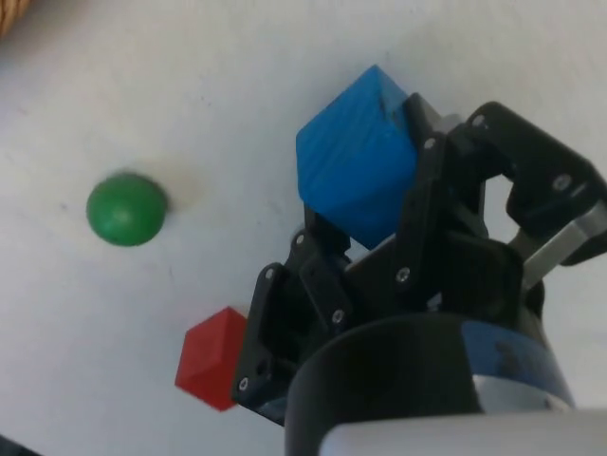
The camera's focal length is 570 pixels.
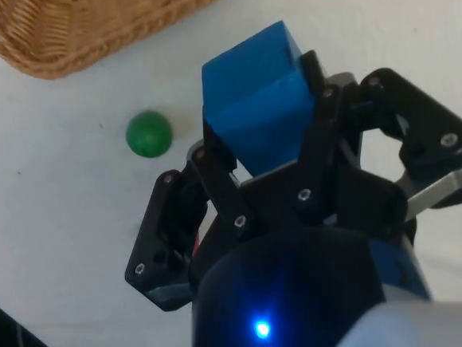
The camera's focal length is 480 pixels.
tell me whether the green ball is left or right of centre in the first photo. left
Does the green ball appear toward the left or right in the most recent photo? left
